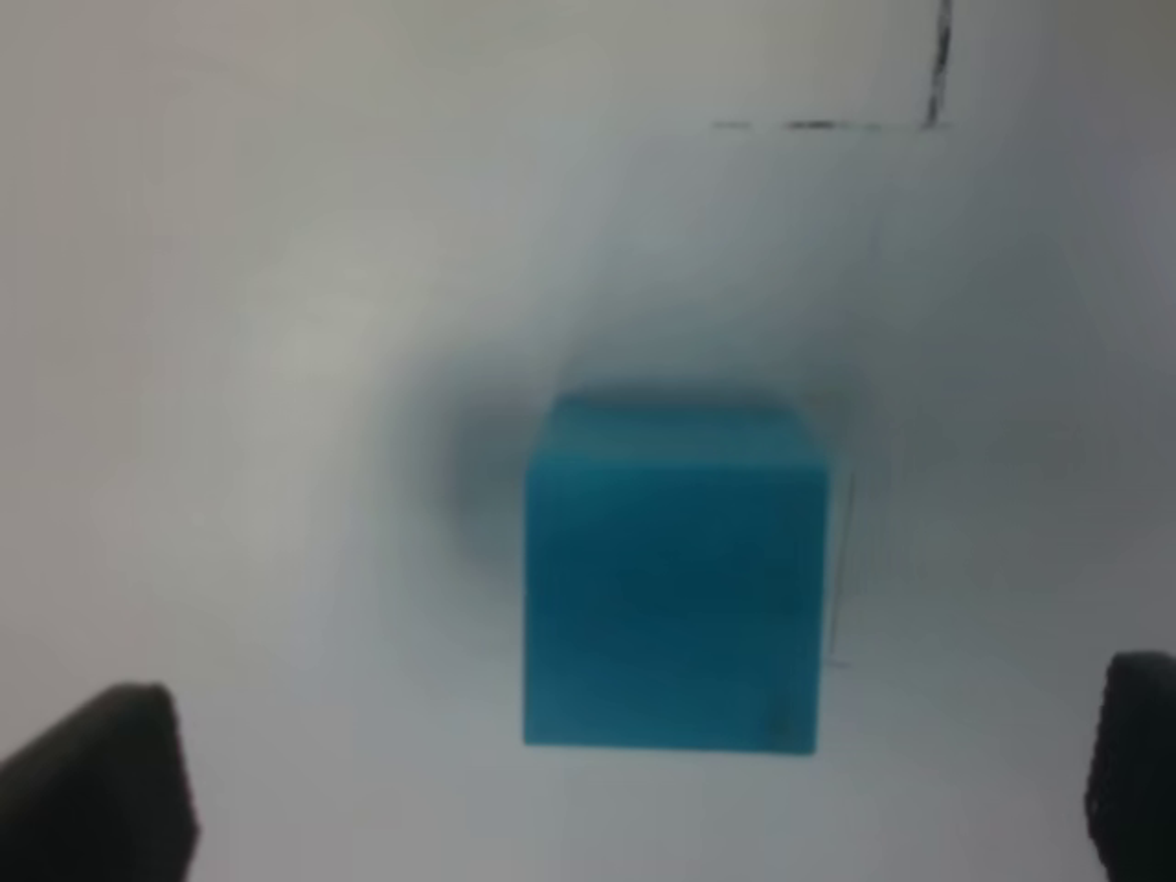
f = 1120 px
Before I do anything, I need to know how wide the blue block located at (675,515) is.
about 3.9 cm

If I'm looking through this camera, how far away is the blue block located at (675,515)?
about 14.8 cm

